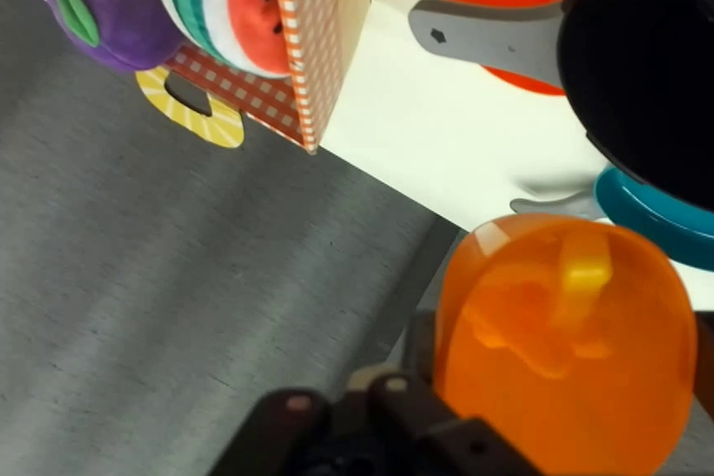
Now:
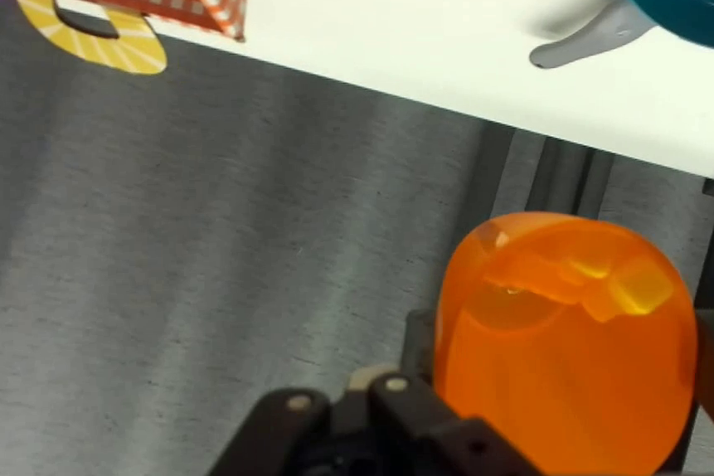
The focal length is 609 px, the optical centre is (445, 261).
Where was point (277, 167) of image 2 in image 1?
[241, 193]
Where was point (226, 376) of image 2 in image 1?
[134, 377]
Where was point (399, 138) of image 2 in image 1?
[361, 199]
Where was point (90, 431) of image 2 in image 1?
out of view
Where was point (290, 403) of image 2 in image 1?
on the gripper
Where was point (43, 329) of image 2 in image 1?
out of view
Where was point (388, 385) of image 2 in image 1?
on the gripper
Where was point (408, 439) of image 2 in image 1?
on the gripper
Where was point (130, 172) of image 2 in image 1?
[95, 158]
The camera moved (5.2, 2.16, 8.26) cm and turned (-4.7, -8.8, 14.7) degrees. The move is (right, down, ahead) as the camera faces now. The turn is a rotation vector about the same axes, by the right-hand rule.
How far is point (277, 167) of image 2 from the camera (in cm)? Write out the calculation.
In image 1: (241, 193)
Lens distortion: small
With the camera's turn undone = (241, 193) rotated by (4.7, 8.8, -14.7) degrees = (322, 187)
Parallax in x = 322 - 277 = 45 px
Pixels from centre = 322 - 445 = -123 px
Depth = (focal length * move right - pixels from centre * move ahead) / parallax = (609 * 5.2 - (-123) * 8.26) / 45 = (3166.8 - (-1015.98)) / 45 = 4182.78 / 45 = 93.0 cm
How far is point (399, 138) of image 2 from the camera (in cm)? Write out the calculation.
In image 1: (361, 199)
Lens distortion: small
With the camera's turn undone = (361, 199) rotated by (4.7, 8.8, -14.7) degrees = (434, 161)
Parallax in x = 434 - 399 = 35 px
Pixels from centre = 434 - 445 = -11 px
Depth = (focal length * move right - pixels from centre * move ahead) / parallax = (609 * 5.2 - (-11) * 8.26) / 35 = (3166.8 - (-90.86)) / 35 = 3257.66 / 35 = 93.1 cm
